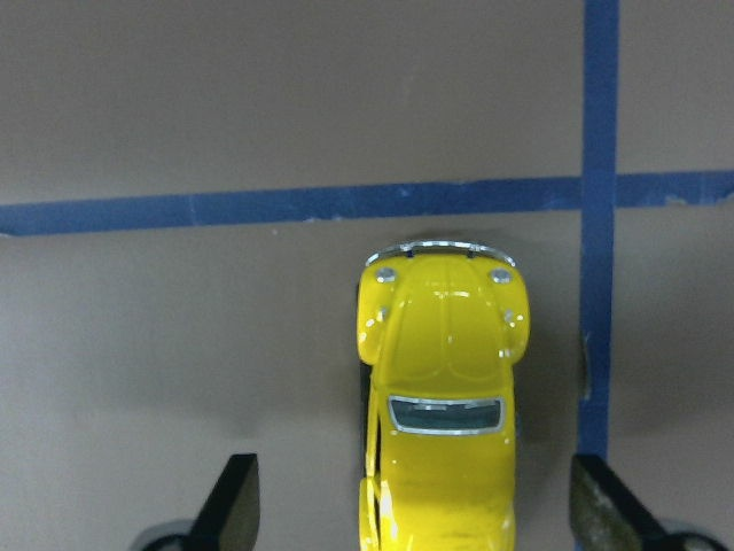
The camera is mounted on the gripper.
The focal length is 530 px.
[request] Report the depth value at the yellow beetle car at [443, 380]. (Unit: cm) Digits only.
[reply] 14.2
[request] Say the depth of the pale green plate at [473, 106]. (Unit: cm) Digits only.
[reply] no pale green plate in view
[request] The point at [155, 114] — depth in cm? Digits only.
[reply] 16.1
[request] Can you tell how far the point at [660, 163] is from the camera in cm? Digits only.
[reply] 16.2
